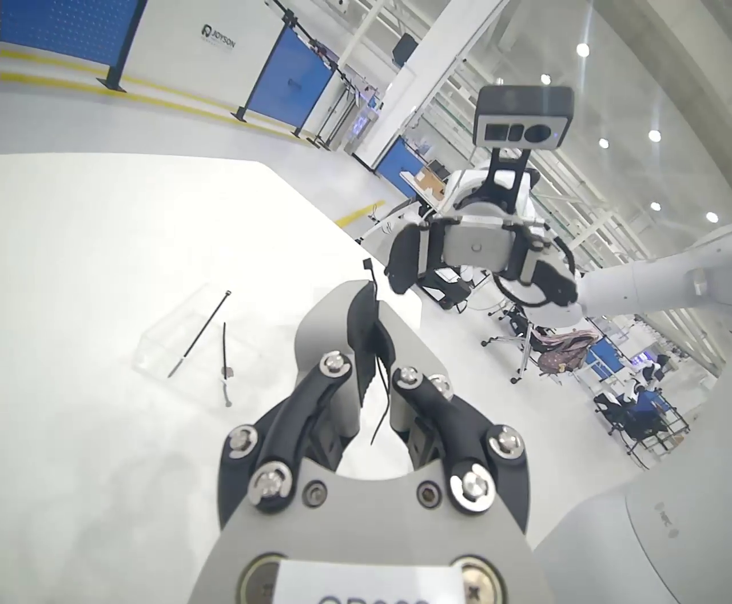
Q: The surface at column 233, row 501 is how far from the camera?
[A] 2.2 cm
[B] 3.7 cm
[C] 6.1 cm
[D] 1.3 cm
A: C
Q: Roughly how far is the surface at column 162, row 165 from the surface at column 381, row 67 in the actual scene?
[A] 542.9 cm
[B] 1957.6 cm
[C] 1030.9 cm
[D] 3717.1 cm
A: A
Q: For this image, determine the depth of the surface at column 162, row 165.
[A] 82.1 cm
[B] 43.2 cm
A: B
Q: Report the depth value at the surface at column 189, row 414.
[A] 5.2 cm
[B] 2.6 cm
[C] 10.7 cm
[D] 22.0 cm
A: D
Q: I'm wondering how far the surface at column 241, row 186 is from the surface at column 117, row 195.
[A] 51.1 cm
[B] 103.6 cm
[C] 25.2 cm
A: C
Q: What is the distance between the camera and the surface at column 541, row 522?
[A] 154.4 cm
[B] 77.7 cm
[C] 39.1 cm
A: A
